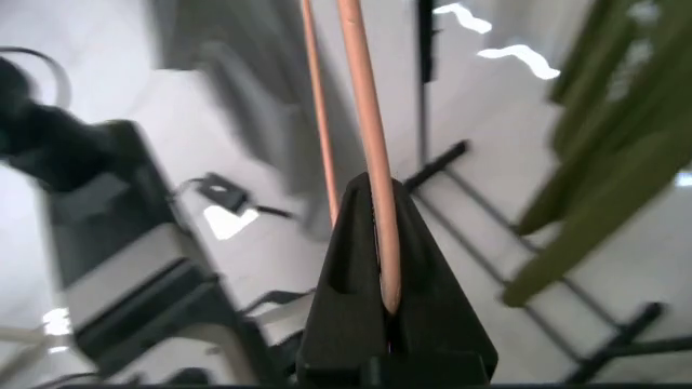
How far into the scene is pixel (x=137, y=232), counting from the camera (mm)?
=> 383 mm
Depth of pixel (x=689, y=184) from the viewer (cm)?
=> 104.0 cm
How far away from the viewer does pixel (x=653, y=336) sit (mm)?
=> 887 mm
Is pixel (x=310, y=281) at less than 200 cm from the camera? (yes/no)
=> Yes
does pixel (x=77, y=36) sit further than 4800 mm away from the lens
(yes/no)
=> No
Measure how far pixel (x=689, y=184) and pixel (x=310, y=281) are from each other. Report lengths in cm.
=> 119.8 cm
